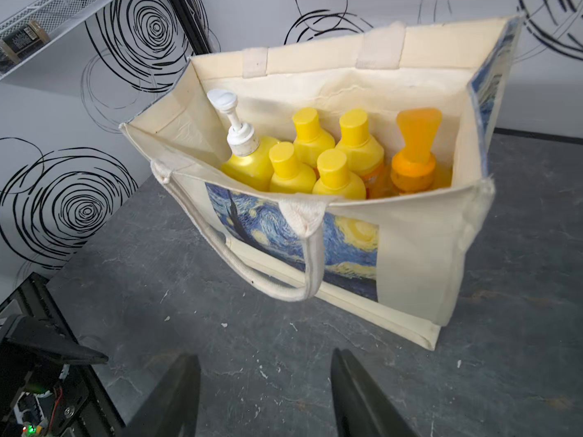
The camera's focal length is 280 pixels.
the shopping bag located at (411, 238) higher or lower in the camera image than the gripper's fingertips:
higher
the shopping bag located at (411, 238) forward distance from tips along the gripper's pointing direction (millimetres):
119
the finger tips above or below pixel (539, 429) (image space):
above
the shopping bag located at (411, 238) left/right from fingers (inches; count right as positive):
4.4
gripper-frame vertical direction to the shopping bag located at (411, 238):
down
